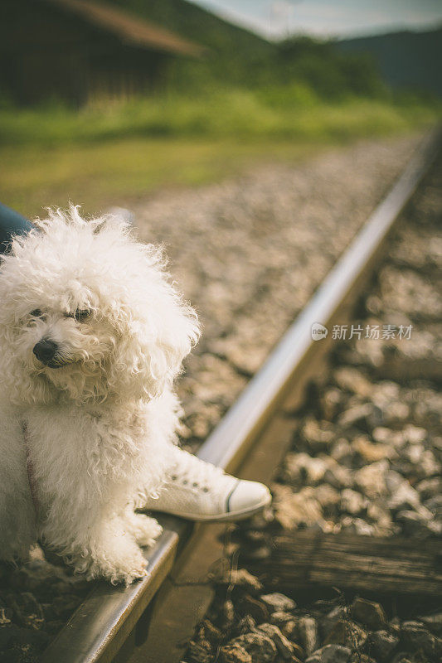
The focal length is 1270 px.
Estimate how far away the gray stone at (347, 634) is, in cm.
150.0
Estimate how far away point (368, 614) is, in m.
1.523
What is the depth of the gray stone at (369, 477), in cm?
179.4
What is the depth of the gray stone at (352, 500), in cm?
174.8
